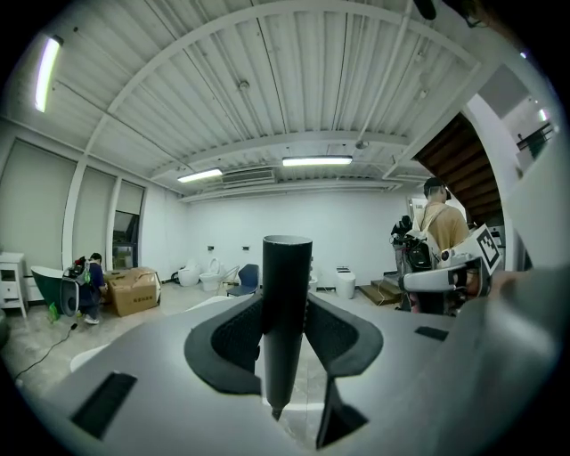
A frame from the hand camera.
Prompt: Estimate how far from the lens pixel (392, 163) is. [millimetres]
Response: I'd say 2156 millimetres.

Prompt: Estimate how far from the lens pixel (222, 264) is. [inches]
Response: Roughly 136.9 inches.

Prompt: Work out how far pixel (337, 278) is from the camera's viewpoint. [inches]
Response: Close to 105.7 inches.

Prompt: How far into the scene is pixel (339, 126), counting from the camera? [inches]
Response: Roughly 62.8 inches.

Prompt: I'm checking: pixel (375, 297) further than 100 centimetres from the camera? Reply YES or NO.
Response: YES

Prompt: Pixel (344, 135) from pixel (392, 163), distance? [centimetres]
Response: approx 146.2 centimetres

